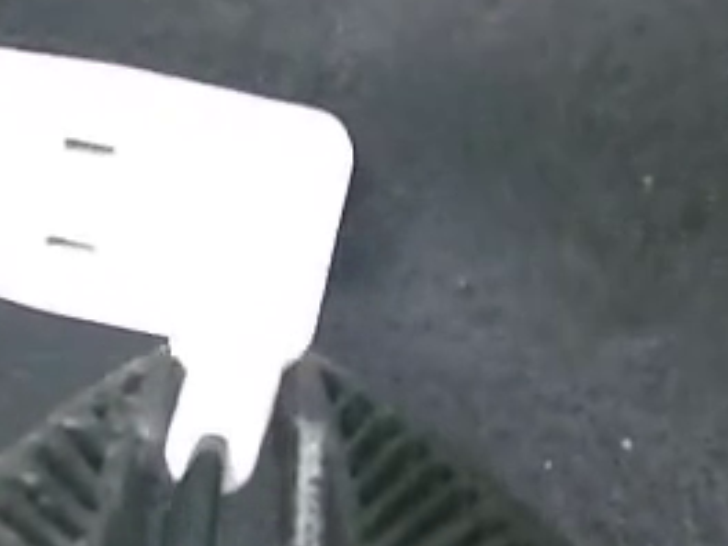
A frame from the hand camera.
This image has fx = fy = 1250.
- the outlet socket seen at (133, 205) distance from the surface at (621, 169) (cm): 6.3
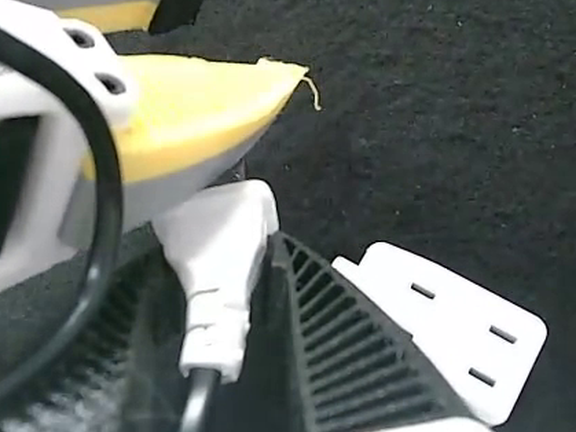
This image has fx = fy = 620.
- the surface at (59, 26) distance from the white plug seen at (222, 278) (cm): 5.0
